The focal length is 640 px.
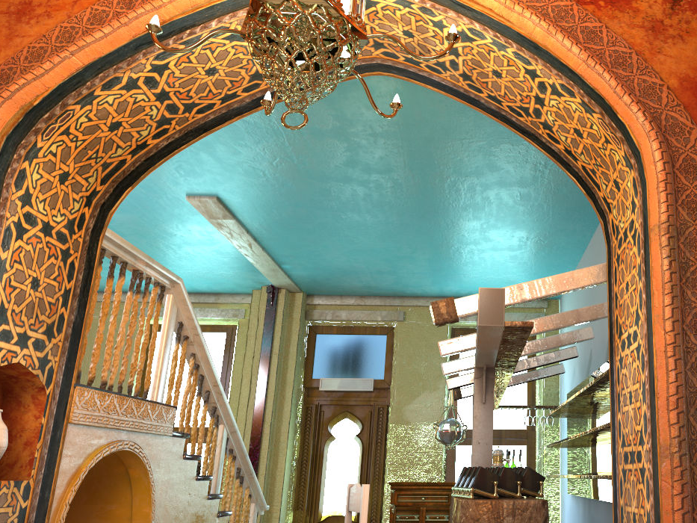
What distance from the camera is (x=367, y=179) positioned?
23.0 feet

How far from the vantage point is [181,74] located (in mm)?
4550

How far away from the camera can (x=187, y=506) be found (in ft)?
20.9

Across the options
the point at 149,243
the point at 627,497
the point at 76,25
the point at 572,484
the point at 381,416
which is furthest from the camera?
the point at 381,416

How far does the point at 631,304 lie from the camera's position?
3526 millimetres

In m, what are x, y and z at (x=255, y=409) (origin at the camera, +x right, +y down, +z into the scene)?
(-1.41, 2.37, 10.59)

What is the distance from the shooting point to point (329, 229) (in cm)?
853

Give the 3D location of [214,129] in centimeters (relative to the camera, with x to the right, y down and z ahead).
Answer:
(-97, -96, 515)

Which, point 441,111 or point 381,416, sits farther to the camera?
point 381,416

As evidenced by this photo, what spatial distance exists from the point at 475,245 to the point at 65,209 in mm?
5285

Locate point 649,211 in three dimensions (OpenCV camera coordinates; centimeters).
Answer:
(161, -29, 323)

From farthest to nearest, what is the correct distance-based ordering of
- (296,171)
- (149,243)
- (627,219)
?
(149,243), (296,171), (627,219)

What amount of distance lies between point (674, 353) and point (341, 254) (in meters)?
6.79

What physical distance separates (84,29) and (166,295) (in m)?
2.67

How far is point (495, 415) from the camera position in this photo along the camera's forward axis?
10.5 m

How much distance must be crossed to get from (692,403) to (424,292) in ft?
26.8

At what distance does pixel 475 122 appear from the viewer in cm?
569

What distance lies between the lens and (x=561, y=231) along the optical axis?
7871mm

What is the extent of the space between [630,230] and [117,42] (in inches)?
125

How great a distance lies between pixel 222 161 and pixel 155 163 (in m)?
1.90

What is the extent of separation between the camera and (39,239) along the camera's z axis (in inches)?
172

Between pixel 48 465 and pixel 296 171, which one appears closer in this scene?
pixel 48 465

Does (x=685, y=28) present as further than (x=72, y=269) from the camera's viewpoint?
No
